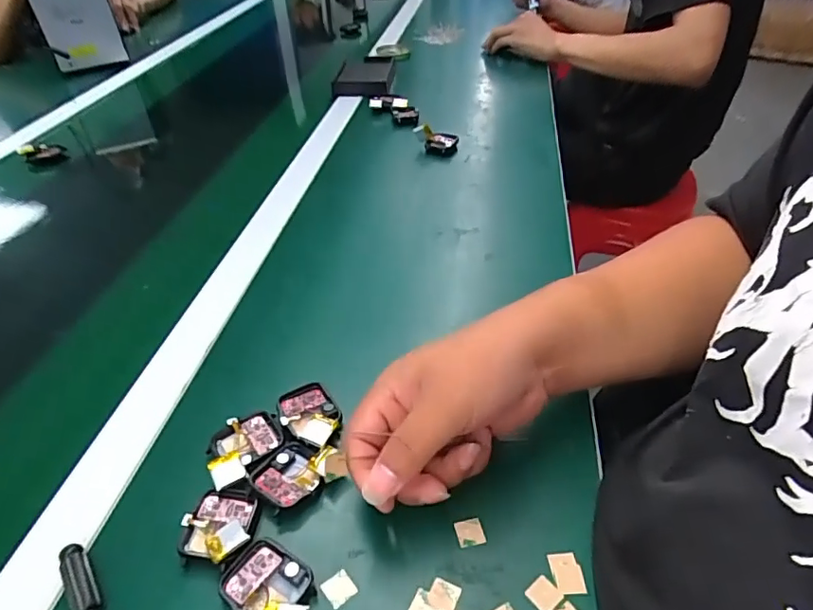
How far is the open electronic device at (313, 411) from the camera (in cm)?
36.5
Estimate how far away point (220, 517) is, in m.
0.299
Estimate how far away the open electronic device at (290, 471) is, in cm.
33.2
